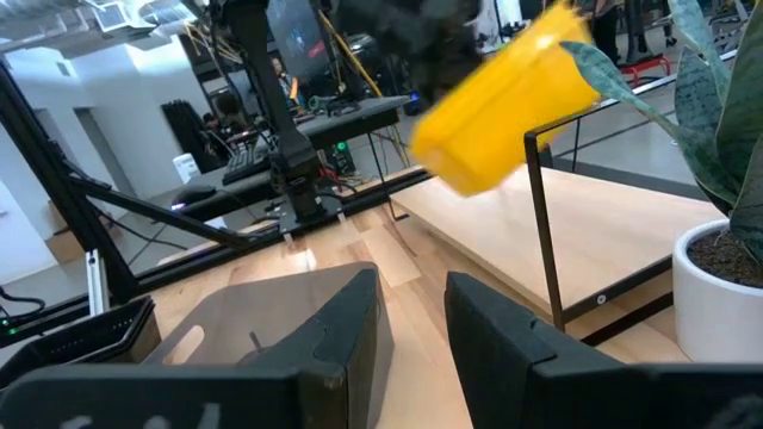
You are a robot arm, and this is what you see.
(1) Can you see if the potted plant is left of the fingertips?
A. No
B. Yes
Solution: A
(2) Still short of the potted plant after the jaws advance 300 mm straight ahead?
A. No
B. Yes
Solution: A
